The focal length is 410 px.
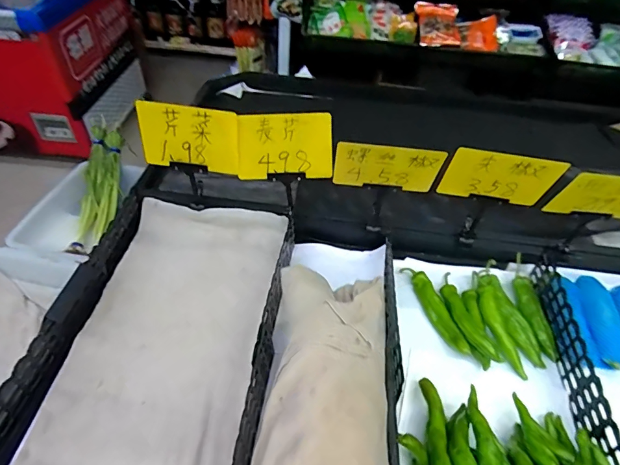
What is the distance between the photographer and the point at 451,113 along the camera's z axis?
1.66 m

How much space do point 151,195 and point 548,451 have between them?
0.96 meters

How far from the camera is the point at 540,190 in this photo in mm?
814

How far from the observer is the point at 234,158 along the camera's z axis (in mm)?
872

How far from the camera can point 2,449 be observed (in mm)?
648

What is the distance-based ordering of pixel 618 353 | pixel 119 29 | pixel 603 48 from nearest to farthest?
1. pixel 618 353
2. pixel 603 48
3. pixel 119 29

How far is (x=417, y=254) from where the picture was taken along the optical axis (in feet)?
3.28

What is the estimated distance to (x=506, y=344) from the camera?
0.79 meters

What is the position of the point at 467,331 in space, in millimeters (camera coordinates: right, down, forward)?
(310, 195, 802)

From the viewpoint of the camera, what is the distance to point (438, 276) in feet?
3.16

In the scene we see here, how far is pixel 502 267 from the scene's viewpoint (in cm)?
97.8

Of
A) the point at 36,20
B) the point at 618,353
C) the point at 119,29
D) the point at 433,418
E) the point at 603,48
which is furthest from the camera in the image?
the point at 119,29

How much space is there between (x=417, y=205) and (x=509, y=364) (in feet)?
1.58

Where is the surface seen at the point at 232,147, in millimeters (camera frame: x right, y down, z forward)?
(-163, -179, 853)

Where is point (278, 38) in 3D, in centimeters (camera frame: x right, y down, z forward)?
(-16.2, -100.5, 211.6)

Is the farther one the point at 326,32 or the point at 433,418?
the point at 326,32

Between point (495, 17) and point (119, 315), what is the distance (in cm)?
217.1

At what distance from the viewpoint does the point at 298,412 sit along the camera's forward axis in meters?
0.52

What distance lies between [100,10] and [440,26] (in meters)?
1.74

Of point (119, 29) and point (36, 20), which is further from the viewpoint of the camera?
point (119, 29)

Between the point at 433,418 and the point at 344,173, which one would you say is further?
the point at 344,173

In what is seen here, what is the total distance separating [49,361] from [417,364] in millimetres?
678

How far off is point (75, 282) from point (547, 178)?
913 mm
